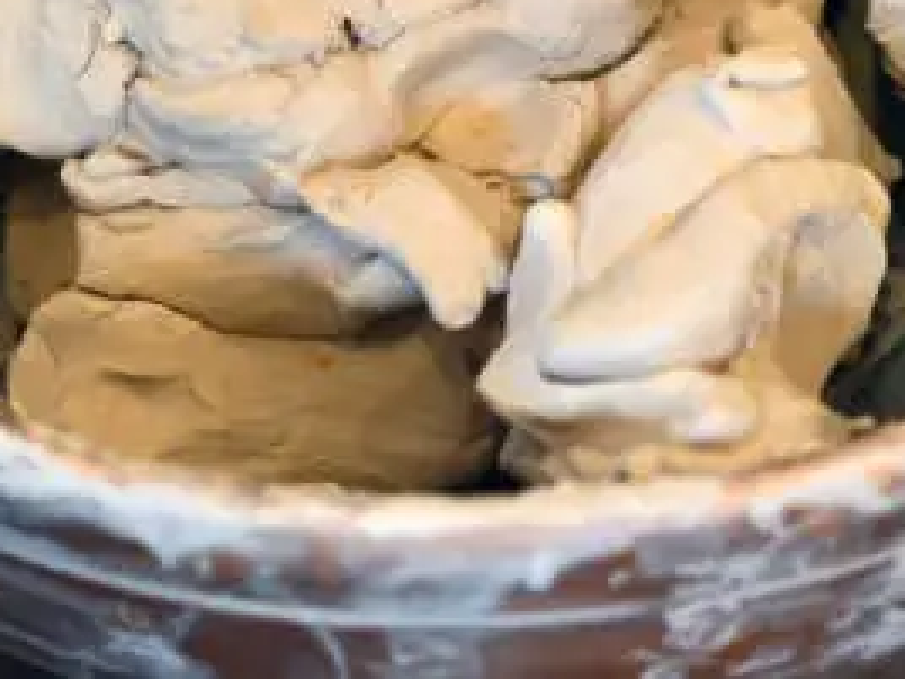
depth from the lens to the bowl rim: 0.571 m
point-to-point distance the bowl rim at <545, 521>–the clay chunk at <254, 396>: 0.088 m
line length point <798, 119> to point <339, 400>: 0.086 m
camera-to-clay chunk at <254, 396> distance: 0.647 m
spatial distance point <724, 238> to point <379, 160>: 0.068 m
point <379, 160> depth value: 0.658 m
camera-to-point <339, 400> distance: 0.648 m
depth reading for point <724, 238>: 0.616 m
